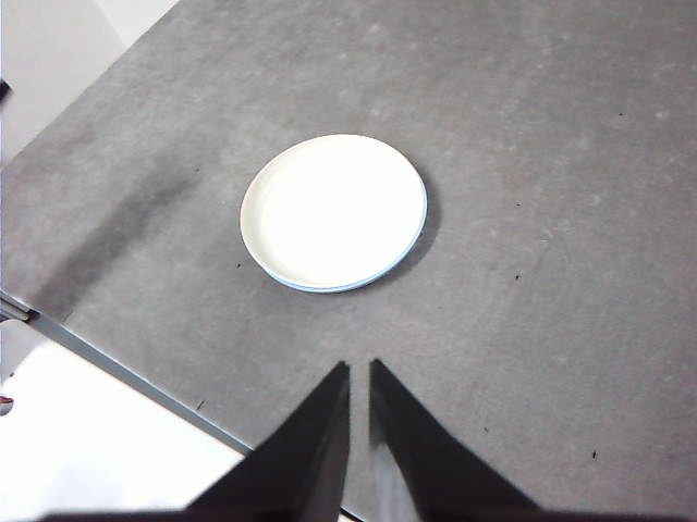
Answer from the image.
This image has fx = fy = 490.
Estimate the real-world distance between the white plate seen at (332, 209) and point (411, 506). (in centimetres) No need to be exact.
48

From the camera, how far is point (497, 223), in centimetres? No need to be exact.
51

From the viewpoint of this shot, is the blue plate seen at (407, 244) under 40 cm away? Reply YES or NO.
NO

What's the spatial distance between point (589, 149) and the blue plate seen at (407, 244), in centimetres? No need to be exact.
23

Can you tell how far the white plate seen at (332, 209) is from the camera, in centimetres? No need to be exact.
55

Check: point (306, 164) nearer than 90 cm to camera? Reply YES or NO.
YES

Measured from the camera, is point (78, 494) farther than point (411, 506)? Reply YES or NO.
YES

